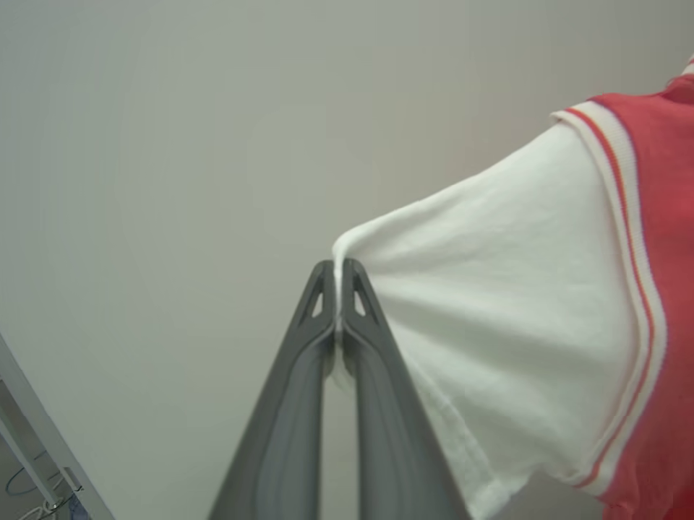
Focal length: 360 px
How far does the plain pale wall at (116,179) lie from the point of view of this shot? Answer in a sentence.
Measured from the camera, the plain pale wall at (116,179) is 11.2 in away.
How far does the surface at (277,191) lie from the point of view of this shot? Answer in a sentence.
Measured from the camera, the surface at (277,191) is 11.0 in away.
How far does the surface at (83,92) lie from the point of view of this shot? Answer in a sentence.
Measured from the camera, the surface at (83,92) is 10.2 in away.
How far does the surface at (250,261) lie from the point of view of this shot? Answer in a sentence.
Measured from the camera, the surface at (250,261) is 11.8 in away.
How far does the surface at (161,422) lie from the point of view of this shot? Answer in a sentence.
Measured from the camera, the surface at (161,422) is 14.1 in away.
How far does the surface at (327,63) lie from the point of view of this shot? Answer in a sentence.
Measured from the camera, the surface at (327,63) is 9.9 in away.
